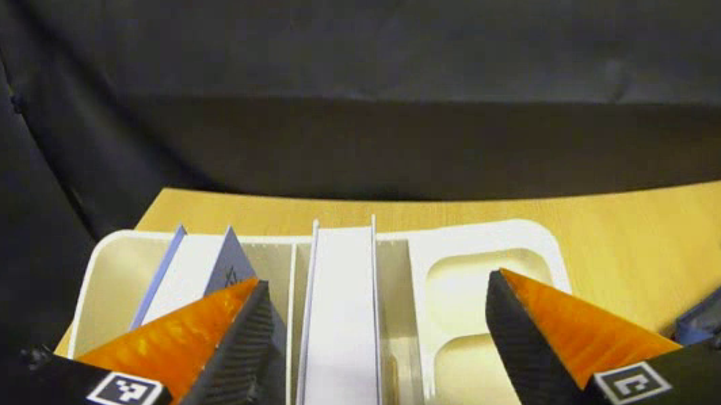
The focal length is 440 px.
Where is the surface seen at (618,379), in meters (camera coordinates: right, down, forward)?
(0.053, 0.048, 0.074)

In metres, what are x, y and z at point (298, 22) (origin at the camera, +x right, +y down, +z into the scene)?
(-0.069, -0.216, 0.420)

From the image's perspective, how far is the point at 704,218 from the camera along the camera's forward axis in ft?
1.55

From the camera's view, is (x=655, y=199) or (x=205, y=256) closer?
(x=205, y=256)

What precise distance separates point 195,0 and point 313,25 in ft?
0.48

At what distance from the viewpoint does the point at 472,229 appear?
29.3 centimetres

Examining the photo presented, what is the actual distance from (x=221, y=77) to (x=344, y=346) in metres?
0.40

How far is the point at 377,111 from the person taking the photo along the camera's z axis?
48.5 centimetres

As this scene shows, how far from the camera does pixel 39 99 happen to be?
1.788ft

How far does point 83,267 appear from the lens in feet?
2.48

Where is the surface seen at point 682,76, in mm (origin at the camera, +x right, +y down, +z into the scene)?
(387, -143, 388)

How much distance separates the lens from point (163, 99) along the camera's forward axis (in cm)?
50.9

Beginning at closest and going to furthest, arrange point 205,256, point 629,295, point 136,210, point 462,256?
point 205,256
point 462,256
point 629,295
point 136,210

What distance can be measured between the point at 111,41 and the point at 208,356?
0.53m

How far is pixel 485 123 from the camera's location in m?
0.48

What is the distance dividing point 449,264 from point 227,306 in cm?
18.3

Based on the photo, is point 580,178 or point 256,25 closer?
point 256,25

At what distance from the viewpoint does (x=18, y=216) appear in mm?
599

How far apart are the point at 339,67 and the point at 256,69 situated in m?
0.10

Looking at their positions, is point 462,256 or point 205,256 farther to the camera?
point 462,256

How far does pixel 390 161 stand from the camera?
0.55 m

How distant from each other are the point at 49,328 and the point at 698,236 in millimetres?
1150

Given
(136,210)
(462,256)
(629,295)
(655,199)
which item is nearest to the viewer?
(462,256)
